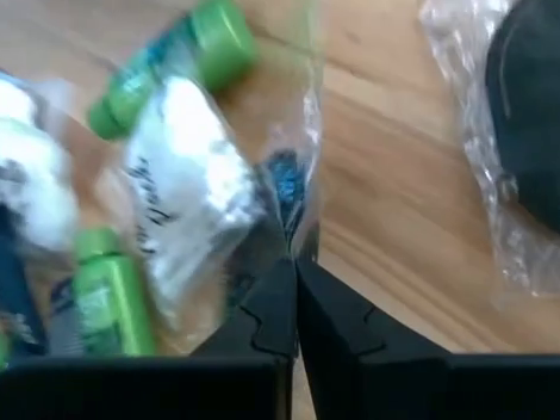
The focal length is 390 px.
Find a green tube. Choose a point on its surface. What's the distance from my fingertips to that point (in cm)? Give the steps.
Where the fingertips would meet: at (299, 271), depth ≈ 10.9 cm
Green tube: at (116, 325), depth ≈ 18.7 cm
Ahead = object depth - fingertip depth = 18.7 - 10.9 = 7.8 cm
Right of the fingertips ≈ -8.2 cm
Down from the fingertips ≈ 3.9 cm
Straight-line distance = sqrt(ahead^2 + right^2 + down^2) = sqrt(7.8^2 + (-8.2)^2 + 3.9^2) = 12.0 cm
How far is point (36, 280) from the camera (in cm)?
25.1
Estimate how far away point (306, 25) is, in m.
0.172
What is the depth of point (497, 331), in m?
0.129
